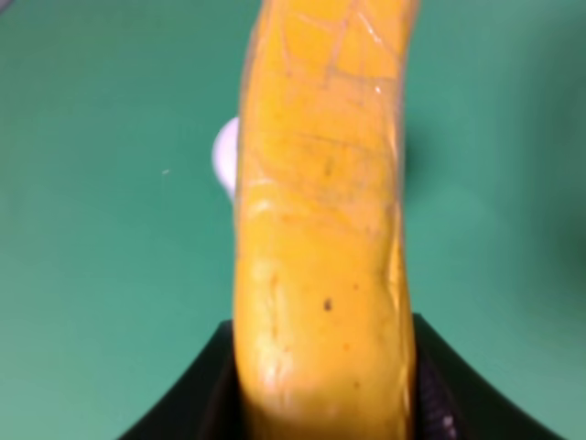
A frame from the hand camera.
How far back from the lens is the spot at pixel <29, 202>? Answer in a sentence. The spot at pixel <29, 202> appears at a camera distance of 42.8 centimeters.
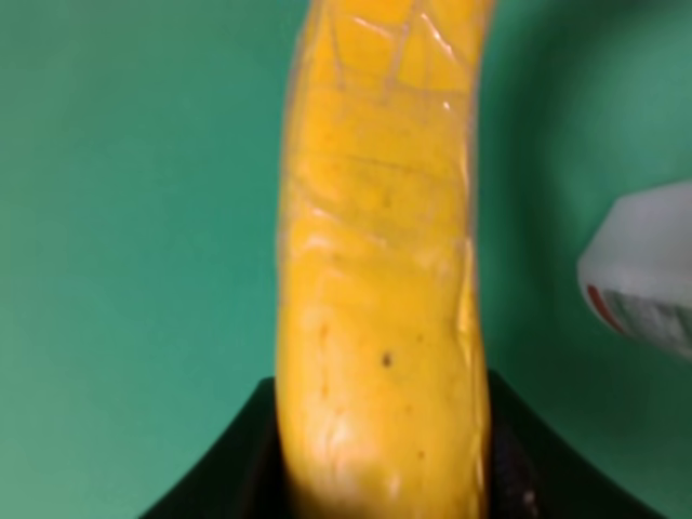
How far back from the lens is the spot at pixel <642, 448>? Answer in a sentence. The spot at pixel <642, 448> appears at a camera distance of 26.3 centimeters.
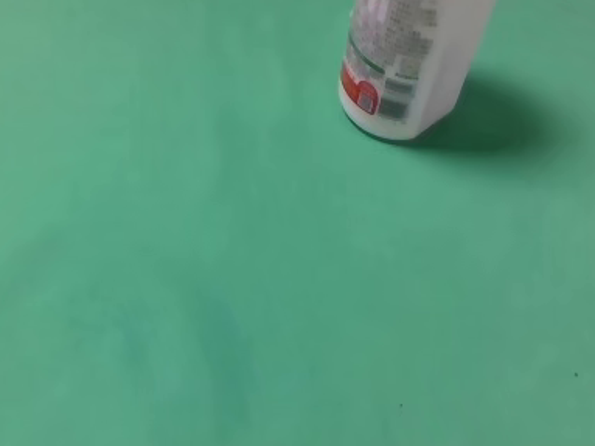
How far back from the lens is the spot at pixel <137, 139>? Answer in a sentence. The spot at pixel <137, 139> appears at a camera distance of 44.4 centimeters.
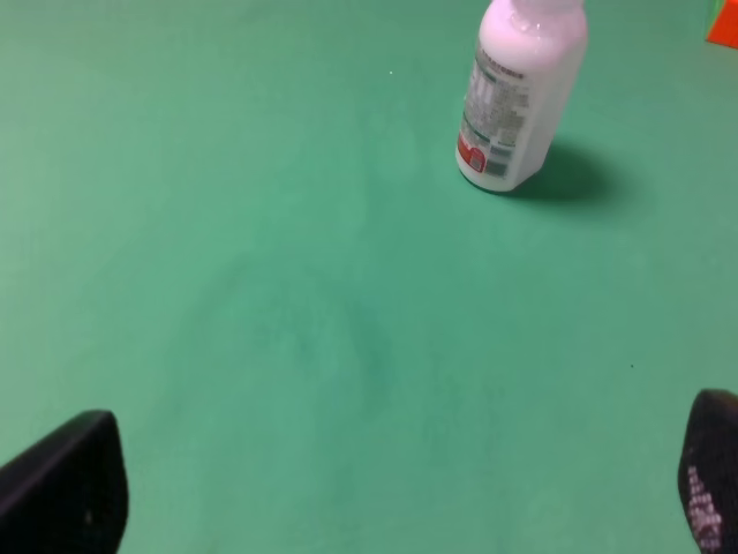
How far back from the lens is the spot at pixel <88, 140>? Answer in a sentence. The spot at pixel <88, 140> appears at a camera distance of 46.2 centimeters.
